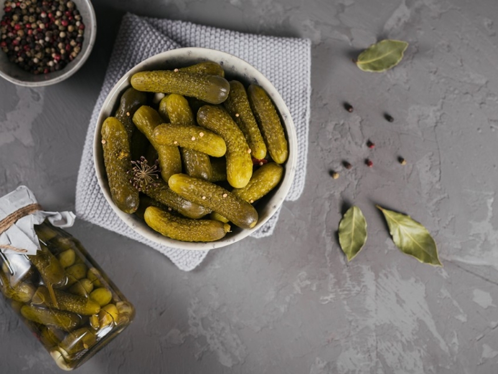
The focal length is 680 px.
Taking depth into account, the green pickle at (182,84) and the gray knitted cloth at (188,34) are 9.8 centimetres apart.
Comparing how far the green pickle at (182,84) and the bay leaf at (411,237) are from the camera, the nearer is the green pickle.
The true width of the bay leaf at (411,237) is 2.8 centimetres.
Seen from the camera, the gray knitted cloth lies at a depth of 55.5 centimetres.
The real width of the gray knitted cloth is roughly 20.7 centimetres.
